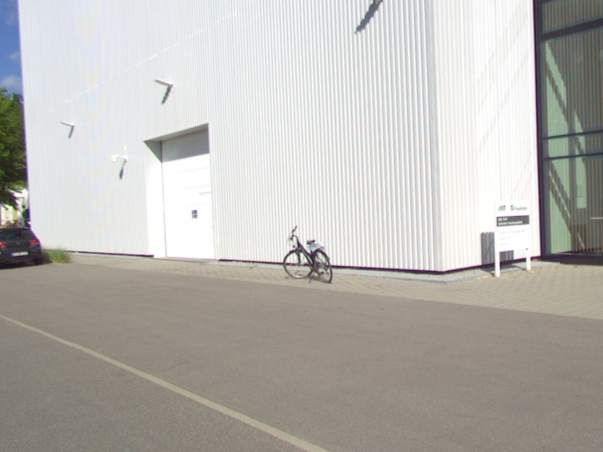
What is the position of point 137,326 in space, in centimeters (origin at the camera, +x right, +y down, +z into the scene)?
(-244, 147, 918)

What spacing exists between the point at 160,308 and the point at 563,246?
32.7ft

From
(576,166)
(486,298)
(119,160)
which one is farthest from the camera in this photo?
(119,160)

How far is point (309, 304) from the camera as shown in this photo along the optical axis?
990 centimetres

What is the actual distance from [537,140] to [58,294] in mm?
11893

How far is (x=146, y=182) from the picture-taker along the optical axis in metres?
23.0

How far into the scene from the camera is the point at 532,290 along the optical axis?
948 cm

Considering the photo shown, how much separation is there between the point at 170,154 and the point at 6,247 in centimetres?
658

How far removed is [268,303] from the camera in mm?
10249

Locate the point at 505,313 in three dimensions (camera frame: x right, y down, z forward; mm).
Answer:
(2796, 1163, 7717)

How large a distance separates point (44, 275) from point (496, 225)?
14877 millimetres

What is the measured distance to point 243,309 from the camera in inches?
391

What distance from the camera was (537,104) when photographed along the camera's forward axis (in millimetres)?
13763

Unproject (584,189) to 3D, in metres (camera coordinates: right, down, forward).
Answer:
(6.53, -0.82, 12.78)

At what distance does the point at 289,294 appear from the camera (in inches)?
441

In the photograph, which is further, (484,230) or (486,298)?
(484,230)

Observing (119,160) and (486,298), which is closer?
(486,298)

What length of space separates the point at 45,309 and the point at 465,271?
8404 millimetres

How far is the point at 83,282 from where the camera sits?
1645 cm

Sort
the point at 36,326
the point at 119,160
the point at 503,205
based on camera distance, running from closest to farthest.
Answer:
1. the point at 36,326
2. the point at 503,205
3. the point at 119,160

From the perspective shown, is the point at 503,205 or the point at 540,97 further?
the point at 540,97

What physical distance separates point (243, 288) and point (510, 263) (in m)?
6.14

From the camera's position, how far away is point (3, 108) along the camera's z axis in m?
50.7
